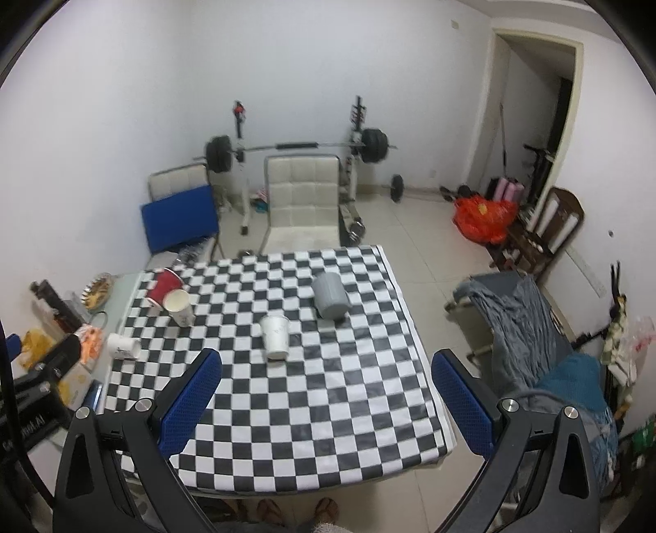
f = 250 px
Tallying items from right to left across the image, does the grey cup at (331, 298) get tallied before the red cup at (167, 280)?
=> Yes
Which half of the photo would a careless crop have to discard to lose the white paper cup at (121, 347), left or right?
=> Left
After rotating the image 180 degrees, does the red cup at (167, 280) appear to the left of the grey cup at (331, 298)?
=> No
